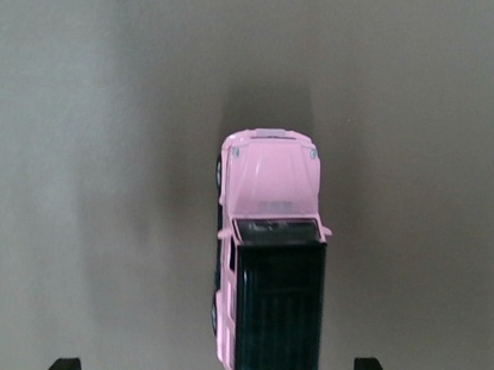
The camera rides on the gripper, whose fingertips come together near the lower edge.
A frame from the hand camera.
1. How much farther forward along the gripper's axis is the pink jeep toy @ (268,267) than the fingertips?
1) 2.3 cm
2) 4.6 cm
2
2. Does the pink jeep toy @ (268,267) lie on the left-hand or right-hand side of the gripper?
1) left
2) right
2
